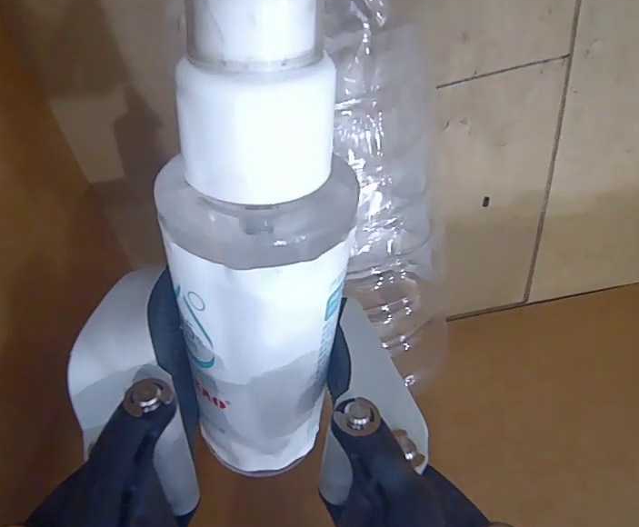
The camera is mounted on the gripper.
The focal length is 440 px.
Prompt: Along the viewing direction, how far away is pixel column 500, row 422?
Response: Approximately 18cm.

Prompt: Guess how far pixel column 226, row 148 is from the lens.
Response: Approximately 8cm.

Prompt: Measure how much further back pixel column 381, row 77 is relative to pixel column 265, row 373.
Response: Approximately 6cm.

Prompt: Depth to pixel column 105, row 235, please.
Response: Approximately 17cm.

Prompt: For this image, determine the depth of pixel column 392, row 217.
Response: Approximately 19cm.

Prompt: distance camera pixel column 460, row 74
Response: Approximately 17cm.

